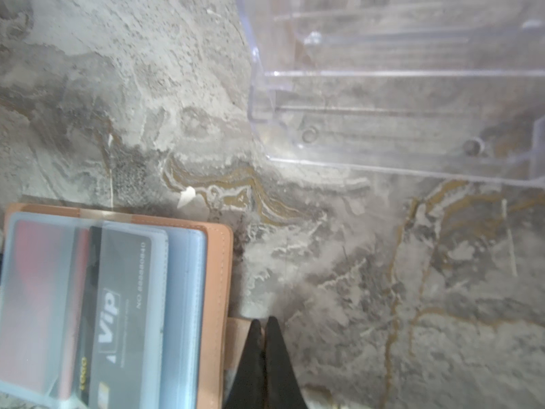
The forward offset of the tan card holder near 219,233 from the gripper's fingertips along the gripper's axis is 2.7 cm.
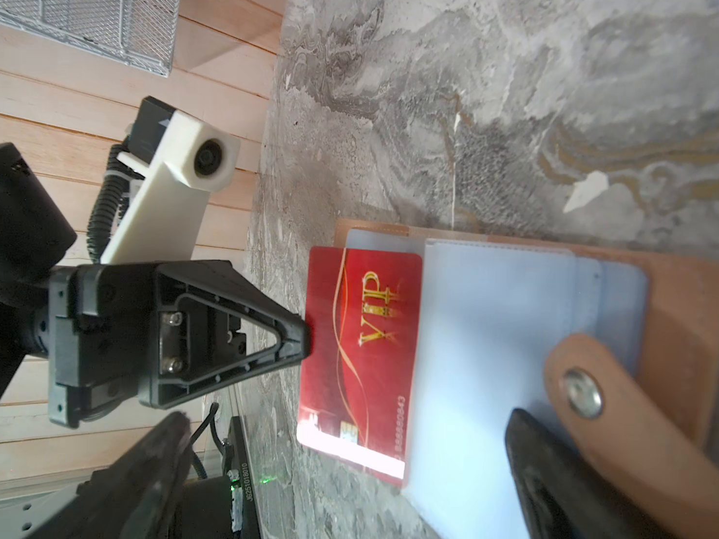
The forward offset of the red credit card near 364,285 from the gripper's fingertips along the gripper's axis is 4.8 cm.
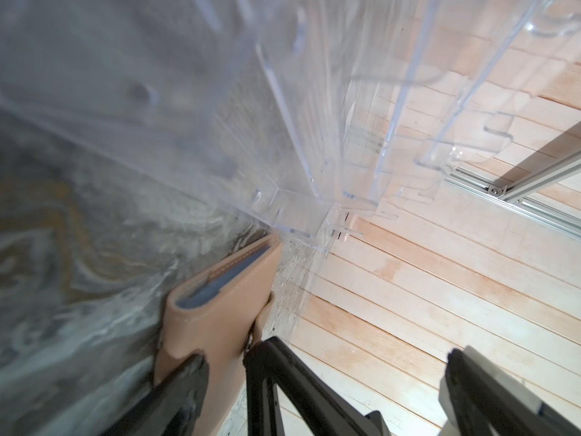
The forward offset of the wallet near 218,306 from the gripper's fingertips along the gripper's axis is 1.1 cm.
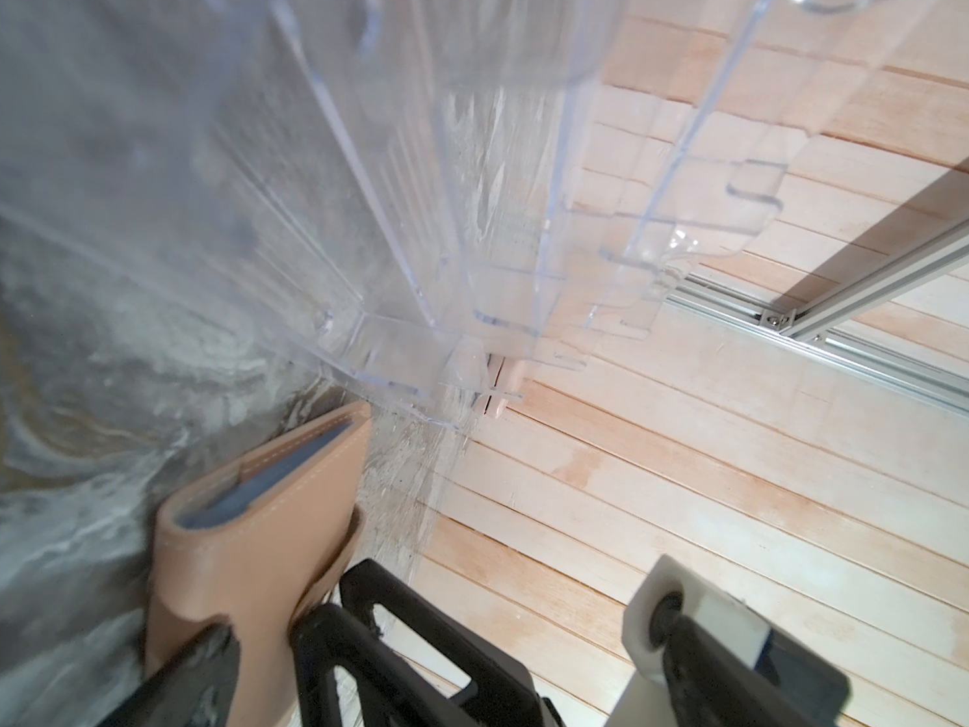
The forward offset of the wallet near 257,531 from the gripper's fingertips along the gripper's axis is 1.3 cm.
